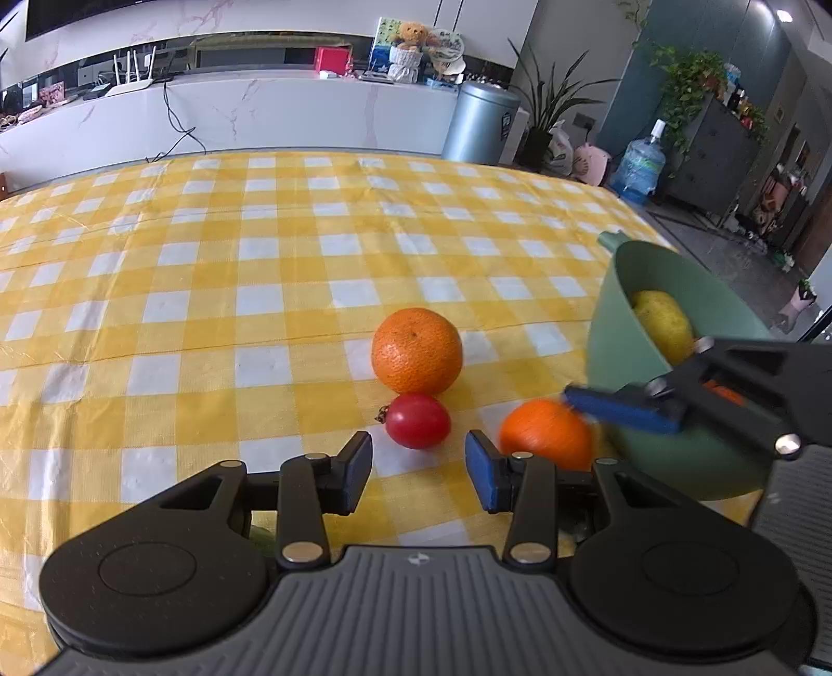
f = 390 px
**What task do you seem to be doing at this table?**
I seem to be picking up a small red fruit, perhaps to put it in the green bowl.

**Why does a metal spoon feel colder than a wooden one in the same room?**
Metal conducts heat away from your hand faster than wood does.

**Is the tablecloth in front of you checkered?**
Yes, it has a yellow and white checkered pattern.

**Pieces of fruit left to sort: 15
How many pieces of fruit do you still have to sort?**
15 pieces of fruit

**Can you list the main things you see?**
Orange fruits, a small red fruit, a green bowl, a checkered tablecloth, a water jug, a bin and plants.

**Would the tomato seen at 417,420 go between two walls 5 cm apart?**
Yes.

